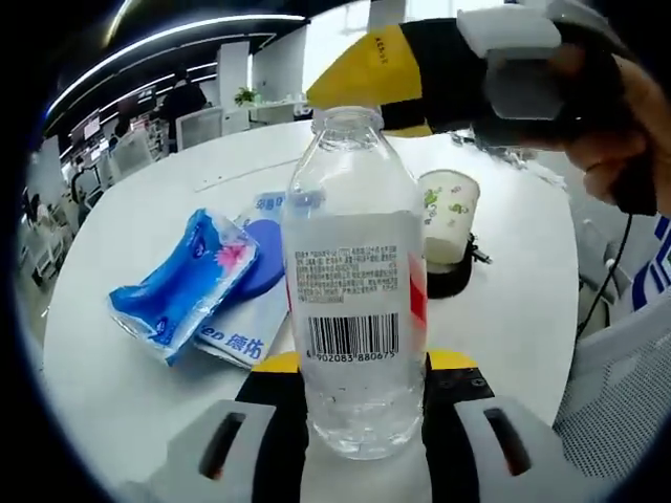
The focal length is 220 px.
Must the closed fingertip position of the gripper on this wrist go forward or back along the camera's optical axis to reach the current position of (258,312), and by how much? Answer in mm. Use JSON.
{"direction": "forward", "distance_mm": 36}

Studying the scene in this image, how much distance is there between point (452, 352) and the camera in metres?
0.090

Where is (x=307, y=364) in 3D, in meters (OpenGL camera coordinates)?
(-0.019, -0.041, -0.077)

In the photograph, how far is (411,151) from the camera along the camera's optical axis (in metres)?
0.566

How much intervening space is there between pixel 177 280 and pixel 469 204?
0.865ft

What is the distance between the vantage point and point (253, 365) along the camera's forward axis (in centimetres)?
11.9

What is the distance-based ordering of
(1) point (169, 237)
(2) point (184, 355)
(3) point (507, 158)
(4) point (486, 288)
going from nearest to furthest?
(2) point (184, 355) < (4) point (486, 288) < (1) point (169, 237) < (3) point (507, 158)

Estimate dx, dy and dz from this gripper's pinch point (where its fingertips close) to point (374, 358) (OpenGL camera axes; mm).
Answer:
(9, 15, 53)

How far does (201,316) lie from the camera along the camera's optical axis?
11.8 cm

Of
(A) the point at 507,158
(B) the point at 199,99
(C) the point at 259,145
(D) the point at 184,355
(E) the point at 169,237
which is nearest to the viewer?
(D) the point at 184,355

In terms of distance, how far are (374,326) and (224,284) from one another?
0.429 feet

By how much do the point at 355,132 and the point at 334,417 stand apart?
11.4 centimetres

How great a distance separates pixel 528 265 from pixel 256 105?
12.108 ft

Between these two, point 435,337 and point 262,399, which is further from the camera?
point 435,337

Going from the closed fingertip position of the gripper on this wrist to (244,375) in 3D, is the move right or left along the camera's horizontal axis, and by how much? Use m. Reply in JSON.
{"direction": "left", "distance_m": 0.076}

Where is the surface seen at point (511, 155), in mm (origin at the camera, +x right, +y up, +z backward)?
(718, 477, -768)

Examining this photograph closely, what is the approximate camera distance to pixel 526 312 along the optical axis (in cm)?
17.9

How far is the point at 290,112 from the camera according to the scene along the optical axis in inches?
105.36

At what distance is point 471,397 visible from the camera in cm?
6.0

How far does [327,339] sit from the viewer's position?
0.071 m

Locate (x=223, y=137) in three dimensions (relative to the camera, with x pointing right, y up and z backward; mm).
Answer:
(-542, 489, -684)

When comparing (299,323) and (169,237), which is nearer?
(299,323)

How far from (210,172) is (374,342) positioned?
20.31 inches

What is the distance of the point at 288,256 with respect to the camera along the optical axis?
0.075 m

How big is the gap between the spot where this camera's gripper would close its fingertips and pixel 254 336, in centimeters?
7.2

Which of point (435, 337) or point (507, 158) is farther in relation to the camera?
point (507, 158)

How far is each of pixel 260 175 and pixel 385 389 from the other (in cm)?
40.8
